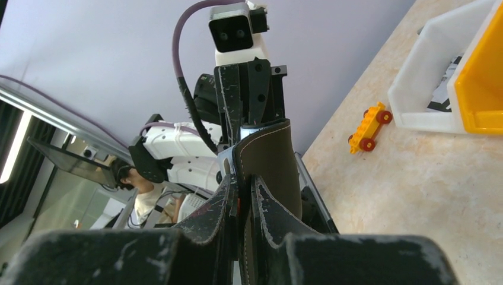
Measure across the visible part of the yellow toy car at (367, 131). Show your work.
Physical size ≈ 11.4 cm
Edges: (354, 153), (384, 105)
Apparent size = √((384 - 354)² + (153 - 105)²) = 57 px
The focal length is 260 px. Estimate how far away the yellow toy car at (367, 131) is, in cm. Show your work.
Distance = focal length × physical size / apparent size = 260 × 11.4 / 57 = 52.0 cm
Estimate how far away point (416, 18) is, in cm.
61.4
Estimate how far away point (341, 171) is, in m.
0.576
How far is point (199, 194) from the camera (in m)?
0.885
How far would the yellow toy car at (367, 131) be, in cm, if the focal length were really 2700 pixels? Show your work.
Distance = focal length × physical size / apparent size = 2700 × 11.4 / 57 = 540.0 cm
